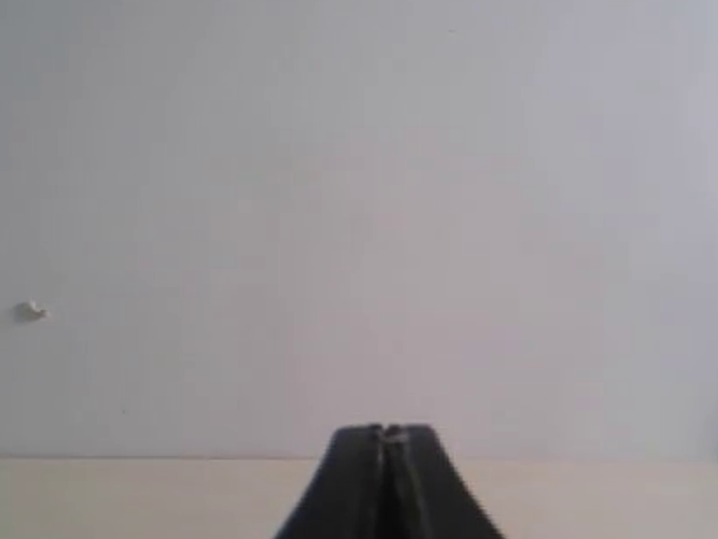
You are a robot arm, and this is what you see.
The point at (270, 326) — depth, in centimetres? ~70.0 centimetres.
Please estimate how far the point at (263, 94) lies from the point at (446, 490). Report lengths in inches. ~22.4 inches.
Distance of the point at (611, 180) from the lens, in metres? ~0.739 metres.
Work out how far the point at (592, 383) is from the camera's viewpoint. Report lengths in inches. ~31.5 inches.
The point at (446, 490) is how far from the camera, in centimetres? ~9.6 centimetres.
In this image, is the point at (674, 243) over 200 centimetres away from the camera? No.
